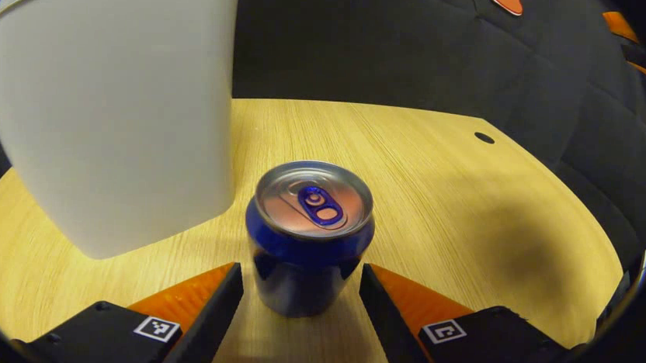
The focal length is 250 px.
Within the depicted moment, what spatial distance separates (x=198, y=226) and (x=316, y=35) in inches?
15.73

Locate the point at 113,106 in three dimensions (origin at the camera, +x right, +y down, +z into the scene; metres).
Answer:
(-0.134, -0.053, 0.109)

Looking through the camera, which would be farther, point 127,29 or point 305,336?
point 305,336

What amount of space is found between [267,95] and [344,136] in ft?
0.66

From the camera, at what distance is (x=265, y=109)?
445mm

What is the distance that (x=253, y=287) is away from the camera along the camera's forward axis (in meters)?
0.18

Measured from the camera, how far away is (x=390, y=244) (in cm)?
24.1

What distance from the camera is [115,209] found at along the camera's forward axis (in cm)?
14.6

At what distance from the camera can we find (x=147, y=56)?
0.347 feet

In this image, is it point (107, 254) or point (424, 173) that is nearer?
point (107, 254)

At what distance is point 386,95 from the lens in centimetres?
51.4

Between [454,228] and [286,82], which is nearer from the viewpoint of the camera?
[454,228]

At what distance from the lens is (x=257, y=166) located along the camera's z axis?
313 millimetres

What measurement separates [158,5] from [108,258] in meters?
0.25

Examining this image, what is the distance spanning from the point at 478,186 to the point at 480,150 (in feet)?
0.53

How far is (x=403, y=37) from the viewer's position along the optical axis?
1.285 ft

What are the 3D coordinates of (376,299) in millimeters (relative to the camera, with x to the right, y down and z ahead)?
(30, 72, 117)

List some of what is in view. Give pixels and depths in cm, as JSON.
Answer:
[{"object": "blue pop can", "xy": [308, 236], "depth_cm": 9.6}, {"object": "grey garbage bin", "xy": [114, 85], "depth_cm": 10.1}, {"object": "wooden desktop", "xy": [425, 194], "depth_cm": 31.3}]
